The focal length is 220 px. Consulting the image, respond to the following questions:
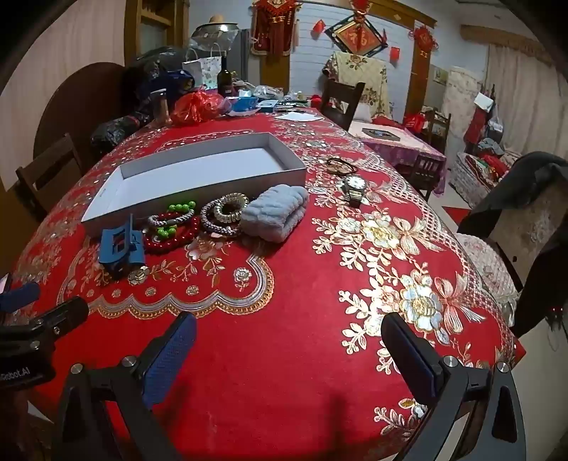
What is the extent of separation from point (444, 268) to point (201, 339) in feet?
0.853

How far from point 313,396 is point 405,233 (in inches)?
8.50

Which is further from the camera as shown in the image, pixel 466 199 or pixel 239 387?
pixel 466 199

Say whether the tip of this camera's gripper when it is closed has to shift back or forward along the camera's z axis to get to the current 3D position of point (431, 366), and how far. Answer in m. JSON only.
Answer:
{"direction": "back", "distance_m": 0.069}

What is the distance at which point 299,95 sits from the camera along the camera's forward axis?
1.028 metres

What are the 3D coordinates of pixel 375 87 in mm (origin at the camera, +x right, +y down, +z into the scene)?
(1186, -2202, 2122)

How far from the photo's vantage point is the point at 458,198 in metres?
1.904

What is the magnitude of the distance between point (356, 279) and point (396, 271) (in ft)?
0.154

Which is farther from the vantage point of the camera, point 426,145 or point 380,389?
point 426,145

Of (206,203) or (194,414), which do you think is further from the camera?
(206,203)

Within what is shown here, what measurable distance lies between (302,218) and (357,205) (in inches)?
3.23

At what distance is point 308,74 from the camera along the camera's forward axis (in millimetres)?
2083

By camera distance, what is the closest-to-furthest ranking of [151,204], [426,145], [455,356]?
[455,356] → [151,204] → [426,145]

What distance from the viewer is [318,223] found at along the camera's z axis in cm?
25.1

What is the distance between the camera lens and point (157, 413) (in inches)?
4.11

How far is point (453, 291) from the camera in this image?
0.600ft

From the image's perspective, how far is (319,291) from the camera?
7.34 inches

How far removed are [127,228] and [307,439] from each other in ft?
0.862

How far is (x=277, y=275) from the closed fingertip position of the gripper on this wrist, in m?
0.071

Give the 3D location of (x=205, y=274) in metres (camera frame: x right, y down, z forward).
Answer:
(-0.075, 0.020, 0.196)

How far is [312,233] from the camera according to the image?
239 mm

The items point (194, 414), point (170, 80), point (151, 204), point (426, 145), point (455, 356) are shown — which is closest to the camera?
point (194, 414)

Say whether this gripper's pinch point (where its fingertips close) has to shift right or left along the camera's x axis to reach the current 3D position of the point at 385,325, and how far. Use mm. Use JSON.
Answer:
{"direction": "right", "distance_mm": 52}

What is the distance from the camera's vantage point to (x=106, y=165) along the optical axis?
45.4 cm

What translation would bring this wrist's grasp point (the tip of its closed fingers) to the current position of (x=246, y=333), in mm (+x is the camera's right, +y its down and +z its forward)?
(-31, 25, 29)

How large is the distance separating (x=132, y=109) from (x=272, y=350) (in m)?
1.684

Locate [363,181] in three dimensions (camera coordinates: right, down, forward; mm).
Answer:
(117, -108, 305)
